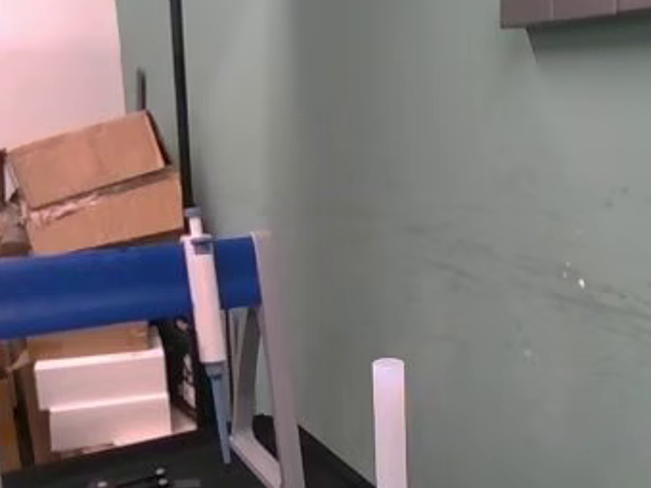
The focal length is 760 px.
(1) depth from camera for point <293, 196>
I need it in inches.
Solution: 60.5 inches
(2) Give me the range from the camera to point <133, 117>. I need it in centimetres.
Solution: 186.5 centimetres
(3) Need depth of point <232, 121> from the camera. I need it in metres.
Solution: 1.784 metres
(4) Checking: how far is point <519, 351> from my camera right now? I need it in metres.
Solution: 0.968 metres
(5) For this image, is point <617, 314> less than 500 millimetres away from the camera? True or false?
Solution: false
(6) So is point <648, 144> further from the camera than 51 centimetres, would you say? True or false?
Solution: true
